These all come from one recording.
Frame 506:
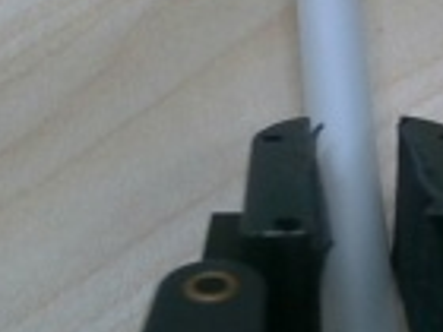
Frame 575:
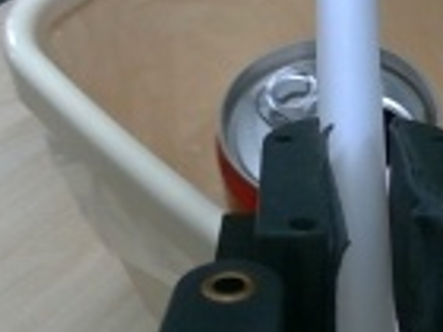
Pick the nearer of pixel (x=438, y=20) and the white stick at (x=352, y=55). The white stick at (x=352, y=55).
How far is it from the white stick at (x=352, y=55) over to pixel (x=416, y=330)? 50 millimeters.
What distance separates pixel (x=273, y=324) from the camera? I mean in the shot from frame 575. 65 millimeters.
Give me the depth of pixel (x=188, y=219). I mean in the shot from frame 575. 157 millimeters.
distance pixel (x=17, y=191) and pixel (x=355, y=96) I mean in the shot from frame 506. 60 millimeters.
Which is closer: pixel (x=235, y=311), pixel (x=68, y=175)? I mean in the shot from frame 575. Pixel (x=235, y=311).
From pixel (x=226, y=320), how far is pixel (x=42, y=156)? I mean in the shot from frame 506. 67 millimeters.
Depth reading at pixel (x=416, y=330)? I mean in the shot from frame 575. 83 millimeters.
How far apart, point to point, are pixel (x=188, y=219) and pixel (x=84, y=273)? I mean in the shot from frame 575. 178 millimeters.
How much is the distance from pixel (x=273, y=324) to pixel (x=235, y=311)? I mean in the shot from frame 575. 4 millimeters.
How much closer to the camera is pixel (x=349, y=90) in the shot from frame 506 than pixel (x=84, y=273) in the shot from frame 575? 224 millimeters.
